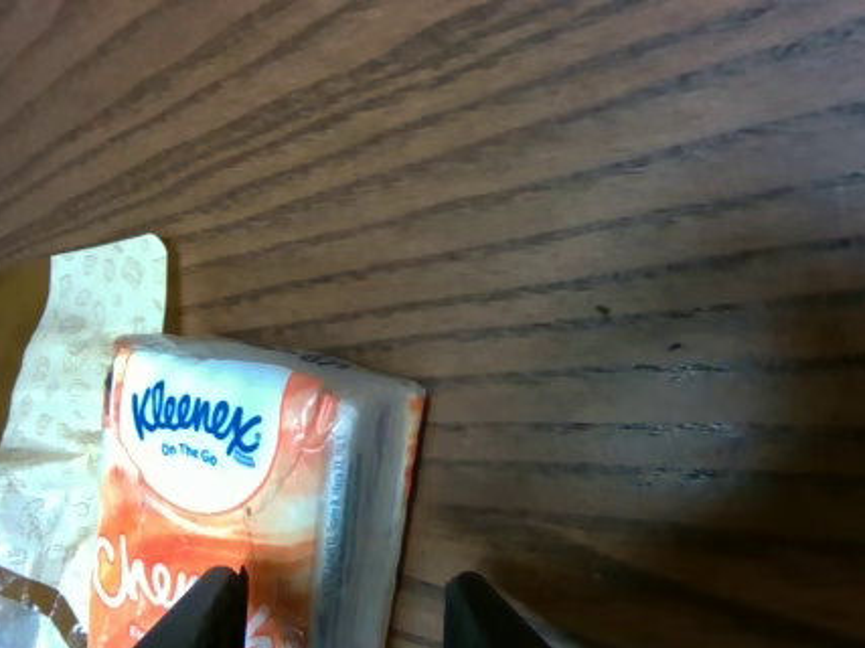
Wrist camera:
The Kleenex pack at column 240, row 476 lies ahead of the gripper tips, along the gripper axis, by 0.013 m.
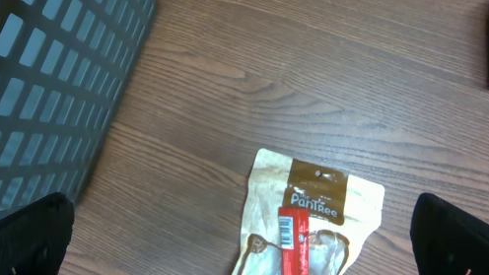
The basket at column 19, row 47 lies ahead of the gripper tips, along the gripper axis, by 0.119 m.
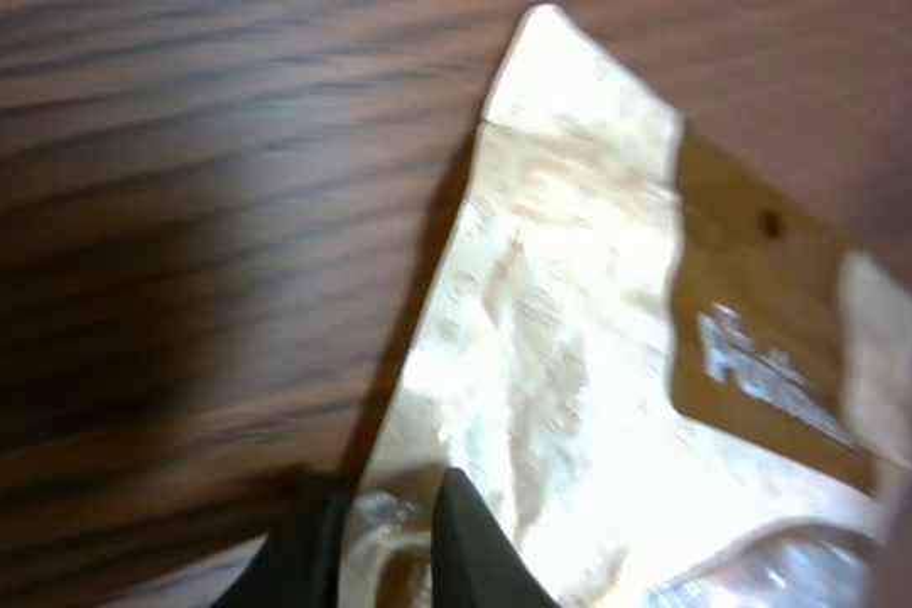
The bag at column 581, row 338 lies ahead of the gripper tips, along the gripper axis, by 0.015 m.
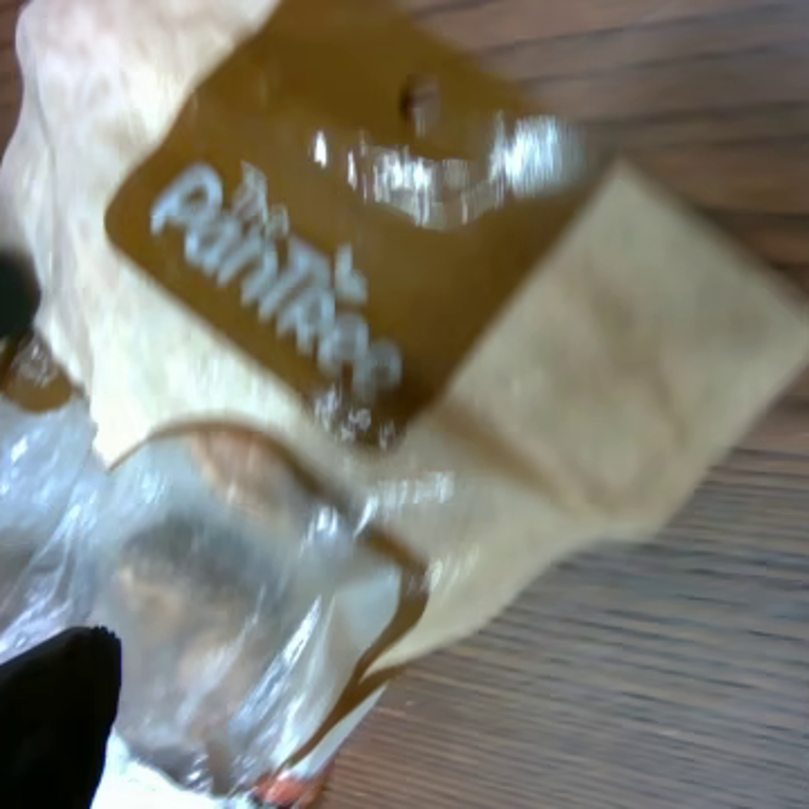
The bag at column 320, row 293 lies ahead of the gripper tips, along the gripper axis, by 0.053 m.
